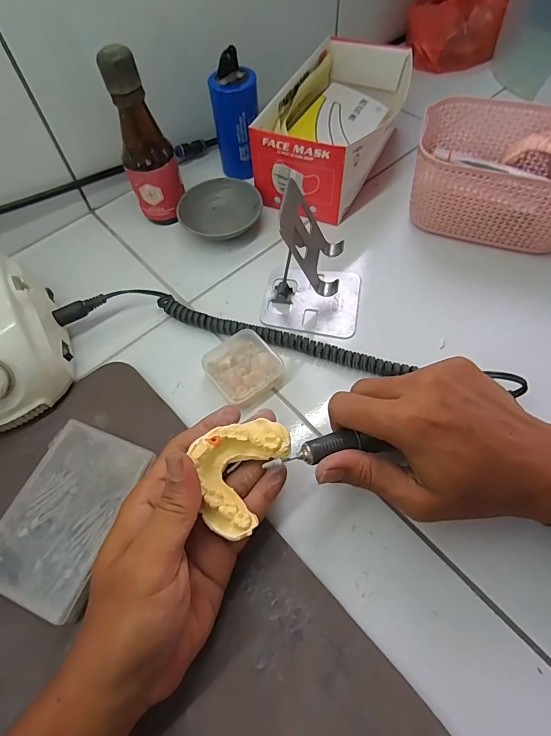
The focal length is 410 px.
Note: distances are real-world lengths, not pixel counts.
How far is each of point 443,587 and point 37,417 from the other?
33.4cm

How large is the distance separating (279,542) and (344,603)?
55mm

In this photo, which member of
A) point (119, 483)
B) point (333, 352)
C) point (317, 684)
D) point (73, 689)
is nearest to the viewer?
point (73, 689)

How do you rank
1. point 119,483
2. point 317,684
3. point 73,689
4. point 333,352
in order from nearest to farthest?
point 73,689 < point 317,684 < point 119,483 < point 333,352

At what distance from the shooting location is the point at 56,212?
17.43 inches

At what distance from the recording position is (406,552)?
0.932ft

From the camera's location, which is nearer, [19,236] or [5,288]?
[5,288]

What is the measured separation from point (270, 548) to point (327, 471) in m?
0.077

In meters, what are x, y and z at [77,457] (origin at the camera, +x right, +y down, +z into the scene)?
(-0.150, 0.068, 0.307)

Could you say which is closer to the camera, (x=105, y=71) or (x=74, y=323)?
(x=105, y=71)

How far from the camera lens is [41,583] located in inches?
10.32

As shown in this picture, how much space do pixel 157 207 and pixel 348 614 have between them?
1.340 ft

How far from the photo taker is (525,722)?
0.239 m

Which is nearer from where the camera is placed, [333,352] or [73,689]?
[73,689]

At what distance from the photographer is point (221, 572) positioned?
0.850 feet

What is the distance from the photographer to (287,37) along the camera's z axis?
20.96 inches

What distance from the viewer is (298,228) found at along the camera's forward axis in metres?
0.319

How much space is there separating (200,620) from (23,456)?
0.194 m

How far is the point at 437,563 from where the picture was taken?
281 millimetres

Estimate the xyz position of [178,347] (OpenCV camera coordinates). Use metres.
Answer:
(-0.090, -0.019, 0.376)

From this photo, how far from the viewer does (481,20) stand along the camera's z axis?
53.8cm

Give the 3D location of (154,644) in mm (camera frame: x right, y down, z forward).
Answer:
(-61, 138, 204)

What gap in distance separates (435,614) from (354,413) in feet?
0.456
